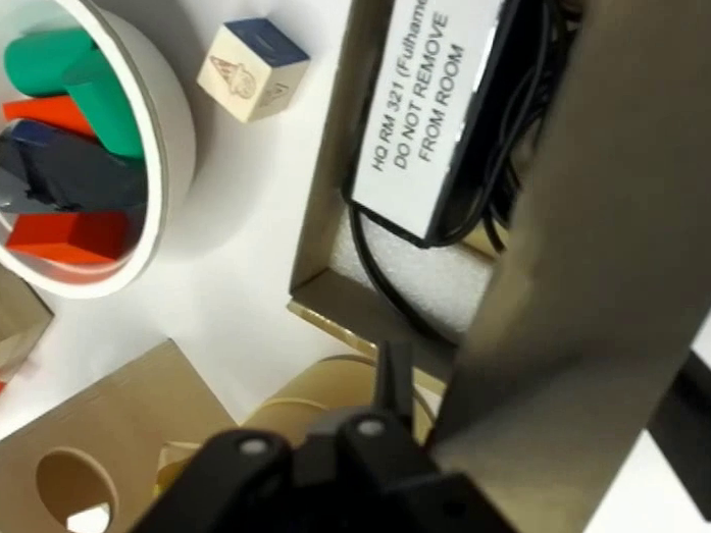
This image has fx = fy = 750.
I want to know how far pixel (393, 6) is from the camera. Answer: The range from the camera to pixel (393, 6) is 26.9 centimetres.
I want to know how far pixel (245, 215) is from the camera. Answer: The range from the camera to pixel (245, 215) is 38.9 centimetres.
I want to know how far pixel (258, 213) is from the camera. Answer: The range from the camera to pixel (258, 213) is 38.5 centimetres.
I want to know how far pixel (229, 286) is from the camera. Answer: The range from the camera to pixel (229, 286) is 41.4 centimetres.
I want to know how far pixel (313, 372) is from the camera. Answer: The range from the camera to pixel (313, 372) is 37.3 centimetres.
I want to know how far pixel (2, 82) is from the camera. Answer: The range from the camera to pixel (2, 82) is 39.7 centimetres.
